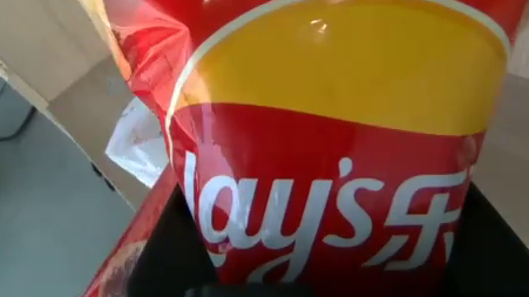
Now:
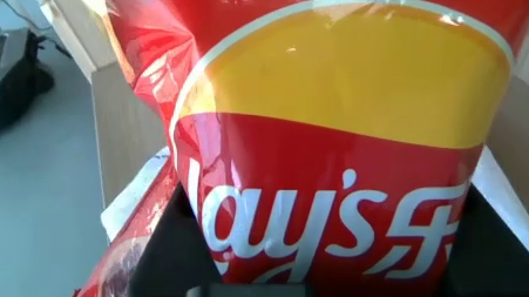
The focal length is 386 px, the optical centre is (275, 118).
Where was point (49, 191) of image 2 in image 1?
[23, 258]
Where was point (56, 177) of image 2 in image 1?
[24, 244]
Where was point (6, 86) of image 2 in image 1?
out of view
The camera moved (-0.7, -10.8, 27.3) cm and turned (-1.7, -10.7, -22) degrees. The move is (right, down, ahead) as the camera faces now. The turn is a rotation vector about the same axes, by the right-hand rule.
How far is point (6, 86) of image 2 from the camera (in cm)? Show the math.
Same point in image 1: out of view, so can't triangulate
Estimated depth ~ 137.1 cm
